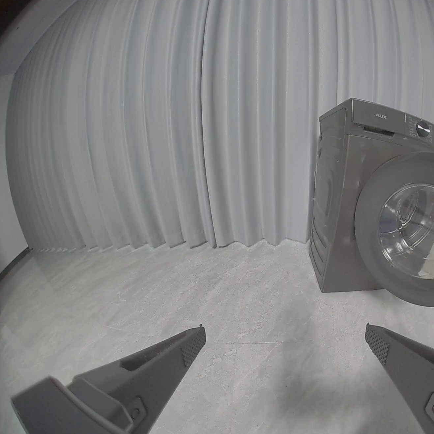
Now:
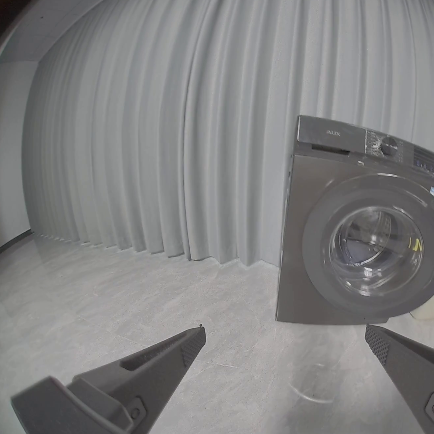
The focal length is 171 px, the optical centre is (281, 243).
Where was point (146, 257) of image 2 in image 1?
[166, 251]
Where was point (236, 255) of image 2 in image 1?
[261, 237]
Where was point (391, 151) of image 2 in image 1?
[424, 133]
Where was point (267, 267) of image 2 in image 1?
[294, 245]
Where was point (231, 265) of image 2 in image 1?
[258, 246]
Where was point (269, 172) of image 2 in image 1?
[292, 151]
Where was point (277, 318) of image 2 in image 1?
[323, 290]
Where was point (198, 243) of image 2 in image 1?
[223, 229]
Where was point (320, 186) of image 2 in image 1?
[370, 163]
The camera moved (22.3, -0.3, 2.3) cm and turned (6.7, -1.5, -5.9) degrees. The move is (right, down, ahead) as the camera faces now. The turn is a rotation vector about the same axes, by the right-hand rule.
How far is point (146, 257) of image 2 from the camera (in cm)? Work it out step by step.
In image 1: (166, 251)
Lens distortion: too large to triangulate
Depth: about 114.4 cm
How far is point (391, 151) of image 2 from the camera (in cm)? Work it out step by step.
In image 1: (424, 133)
Lens distortion: too large to triangulate
Depth: about 44.0 cm
